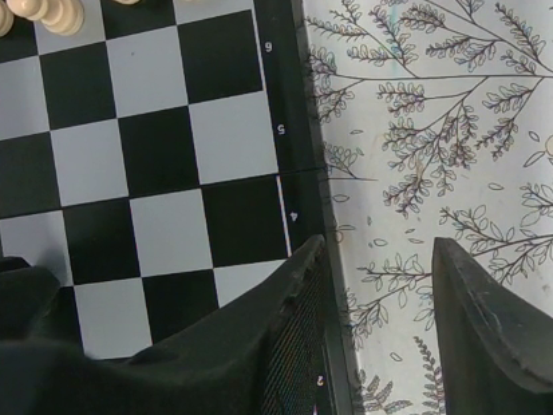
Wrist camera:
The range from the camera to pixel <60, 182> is 25.8 centimeters.
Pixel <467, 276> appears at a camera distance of 10.7 centimeters.
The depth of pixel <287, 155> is 22.3 centimeters.
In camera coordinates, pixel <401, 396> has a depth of 23.1 centimeters.
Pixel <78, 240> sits 25.7 centimeters from the camera.
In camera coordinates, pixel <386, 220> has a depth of 22.7 centimeters.
